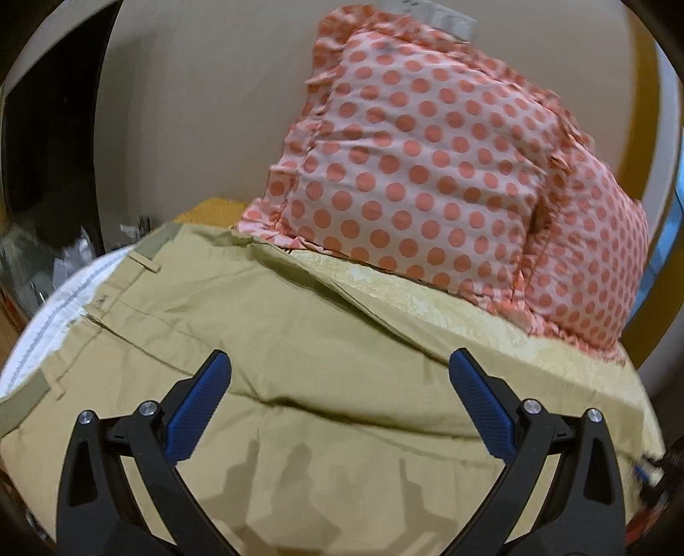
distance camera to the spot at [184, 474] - 11.6 centimetres.
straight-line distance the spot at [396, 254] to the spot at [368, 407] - 24.8 centimetres.
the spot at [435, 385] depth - 22.9 centimetres.
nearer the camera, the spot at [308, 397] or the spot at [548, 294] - The spot at [308, 397].
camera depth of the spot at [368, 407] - 18.6 centimetres.
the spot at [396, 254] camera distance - 38.3 centimetres.
